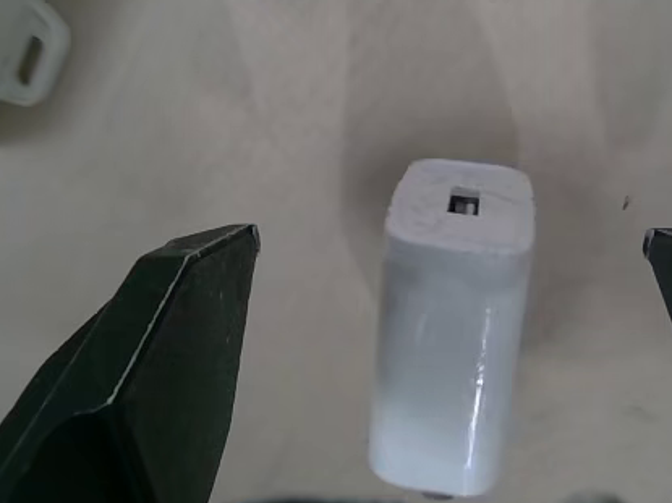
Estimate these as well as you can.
Can the hand, opened 1 centimeter, get around the white charger?
A) No
B) Yes
A
wondering how long the white charger is
A) 8.2 centimeters
B) 5.2 centimeters
B
distance camera the white charger
A) 4.1 centimeters
B) 9.0 centimeters
C) 19.7 centimeters
B
